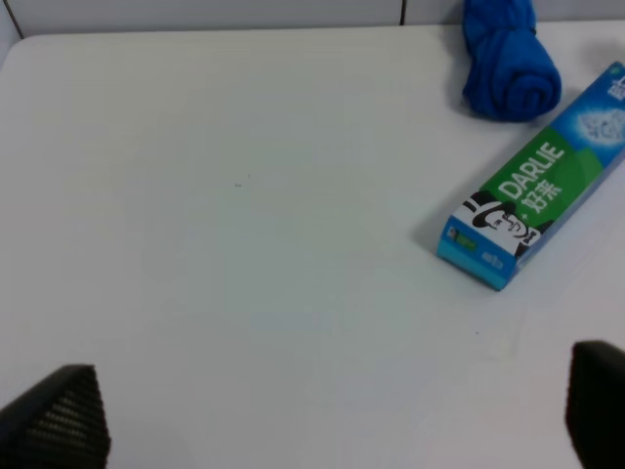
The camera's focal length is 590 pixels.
### Relative to the gripper, how far over to the left or right is the cloth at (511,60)? In inches, please. Just the number. Positive means left.
-6.3

### Is the box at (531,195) positioned to the left or right of the gripper in this frame?
right

### Advance the TCP 7.8 inches along its approach direction: would it remain short of the cloth? Return a boolean.
true

### Compute the distance along the gripper's forward axis from the finger tips to the box. In inches, please. Just the number.
11.8

